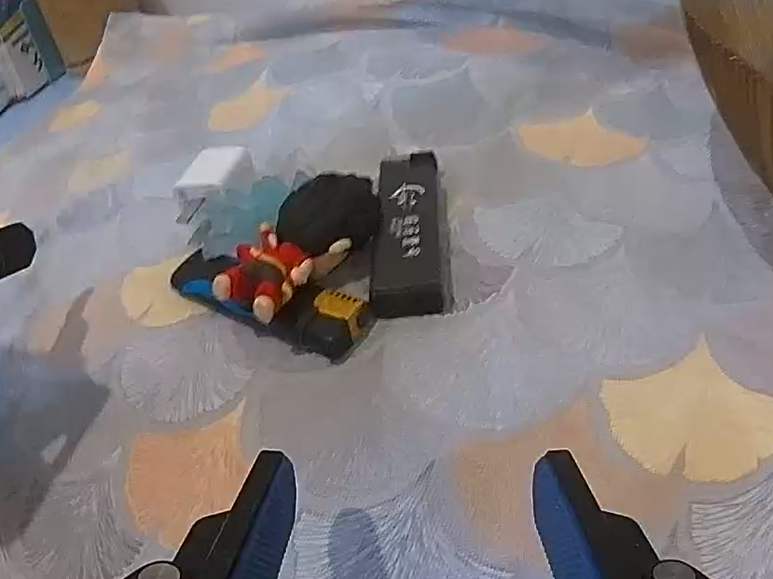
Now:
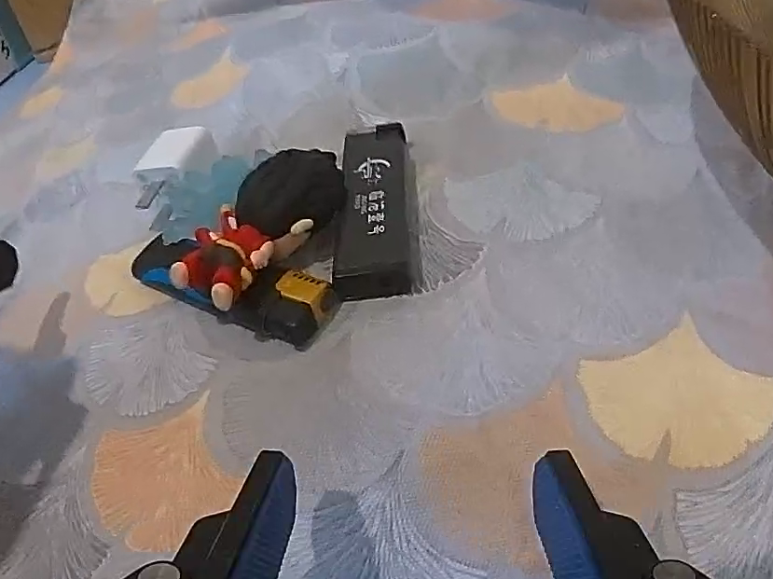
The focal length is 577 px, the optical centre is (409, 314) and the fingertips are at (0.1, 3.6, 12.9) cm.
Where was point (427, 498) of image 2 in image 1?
[456, 505]
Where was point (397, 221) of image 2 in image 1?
[430, 245]
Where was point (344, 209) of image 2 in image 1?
[379, 232]
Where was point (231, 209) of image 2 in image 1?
[272, 227]
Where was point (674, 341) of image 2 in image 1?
[691, 362]
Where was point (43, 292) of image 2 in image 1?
[76, 299]
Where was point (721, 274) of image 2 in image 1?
[735, 300]
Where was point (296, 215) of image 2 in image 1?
[336, 236]
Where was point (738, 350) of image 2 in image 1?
[750, 371]
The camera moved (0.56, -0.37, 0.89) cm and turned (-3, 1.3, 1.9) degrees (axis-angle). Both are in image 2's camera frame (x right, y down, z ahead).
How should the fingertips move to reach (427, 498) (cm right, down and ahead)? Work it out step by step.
Match in image 1: (456, 505)
Lens distortion: too large to triangulate
Estimated depth ~ 13.3 cm
Right of the camera ~ 0.4 cm
Down from the camera ~ 4.4 cm
Offset = (right, down, depth) - fingertips = (0.4, 4.4, 13.3) - (0.1, 3.6, 12.9) = (0.3, 0.8, 0.4) cm
Is that point where the fingertips would close? yes
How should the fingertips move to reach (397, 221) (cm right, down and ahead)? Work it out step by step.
Match in image 1: (430, 245)
Lens distortion: small
With the camera's turn undone = (430, 245) rotated by (3, -1.3, -1.9) degrees = (414, 214)
Disparity in x = 414 - 397 = 17 px
Pixels from centre = 414 - 409 = 5 px
Depth = (focal length * move right - pixels from centre * move ahead) / disparity = (577 * 0.56 - 5 * 0.89) / 17 = (323.12 - 4.45) / 17 = 318.67 / 17 = 18.7 cm
Right of the camera = (x - centre x) * depth / focal length = (397 - 409) * 18.7 / 577 = -0.4 cm
Down from the camera = (y - centre y) * depth / focal length = (221 - 314) * 18.7 / 577 = -3.0 cm
Offset = (right, down, depth) - fingertips = (-0.4, -3.0, 18.7) - (0.1, 3.6, 12.9) = (-0.5, -6.6, 5.8) cm
Is that point where the fingertips would close? no
